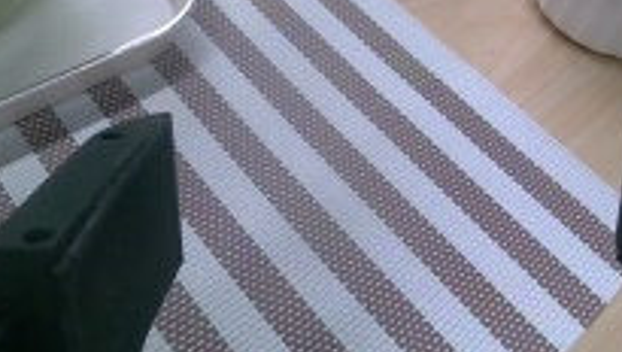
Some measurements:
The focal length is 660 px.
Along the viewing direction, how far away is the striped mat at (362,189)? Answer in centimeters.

20.0 cm, roughly.

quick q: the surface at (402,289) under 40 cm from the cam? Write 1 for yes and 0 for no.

1

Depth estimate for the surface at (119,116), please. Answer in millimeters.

Somewhere near 202 mm.

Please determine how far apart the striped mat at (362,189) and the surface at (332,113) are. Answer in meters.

Around 0.030 m, point to point.

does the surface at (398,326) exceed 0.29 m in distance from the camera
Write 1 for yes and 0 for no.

0

